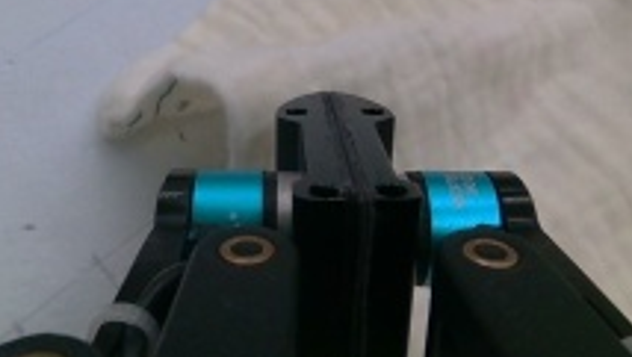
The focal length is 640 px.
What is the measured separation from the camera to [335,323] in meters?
0.085

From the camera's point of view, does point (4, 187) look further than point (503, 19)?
No

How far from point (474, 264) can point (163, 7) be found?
12.1cm

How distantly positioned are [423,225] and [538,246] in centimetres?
1.4

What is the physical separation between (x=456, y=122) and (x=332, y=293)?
0.081 meters

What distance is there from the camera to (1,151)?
0.466 feet

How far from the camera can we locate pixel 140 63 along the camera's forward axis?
0.155 metres

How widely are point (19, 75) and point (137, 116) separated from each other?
0.034m

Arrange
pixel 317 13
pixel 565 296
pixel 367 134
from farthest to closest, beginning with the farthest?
pixel 317 13 > pixel 367 134 > pixel 565 296

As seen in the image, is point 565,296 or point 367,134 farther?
point 367,134

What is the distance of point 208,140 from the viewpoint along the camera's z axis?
143mm

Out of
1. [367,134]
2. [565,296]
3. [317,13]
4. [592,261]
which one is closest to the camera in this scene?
[565,296]

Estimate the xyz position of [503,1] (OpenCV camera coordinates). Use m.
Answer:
(0.051, -0.049, 0.176)

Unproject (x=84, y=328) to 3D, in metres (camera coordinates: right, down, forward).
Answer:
(-0.047, 0.030, 0.129)

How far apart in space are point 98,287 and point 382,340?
0.234ft

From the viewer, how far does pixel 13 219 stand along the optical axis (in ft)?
0.446

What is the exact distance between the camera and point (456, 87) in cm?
15.7

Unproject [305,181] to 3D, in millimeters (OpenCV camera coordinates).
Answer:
(-2, 0, 85)

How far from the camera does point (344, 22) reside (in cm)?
16.2

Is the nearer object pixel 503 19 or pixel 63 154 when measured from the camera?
pixel 63 154

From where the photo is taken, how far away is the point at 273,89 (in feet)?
0.431

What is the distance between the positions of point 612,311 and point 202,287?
0.143ft

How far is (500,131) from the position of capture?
0.517 ft
